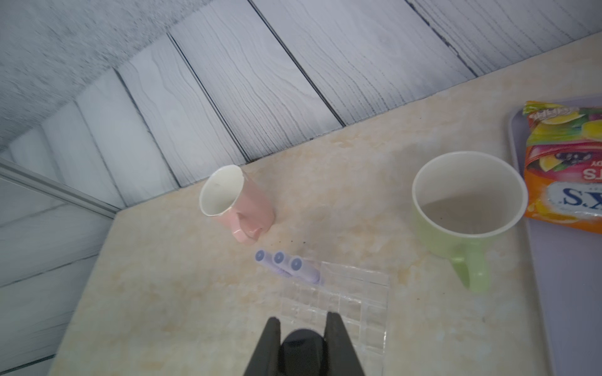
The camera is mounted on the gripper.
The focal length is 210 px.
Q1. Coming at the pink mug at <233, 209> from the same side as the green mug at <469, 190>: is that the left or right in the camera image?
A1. right

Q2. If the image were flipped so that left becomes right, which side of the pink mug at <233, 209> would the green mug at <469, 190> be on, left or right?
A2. left

